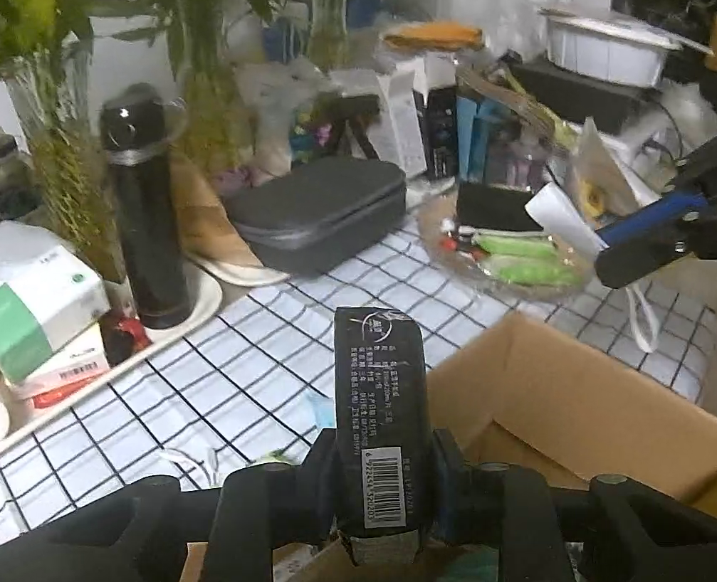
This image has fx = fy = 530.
The point at (612, 173) or the point at (156, 121), which one's closer?
(A) the point at (612, 173)
(B) the point at (156, 121)

(B)

I wonder if the point at (173, 43) is further away from the camera than the point at (62, 447).
(A) No
(B) Yes

(B)

Depth reading at the point at (349, 299)?
(A) 576 millimetres
(B) 306 millimetres

(A)

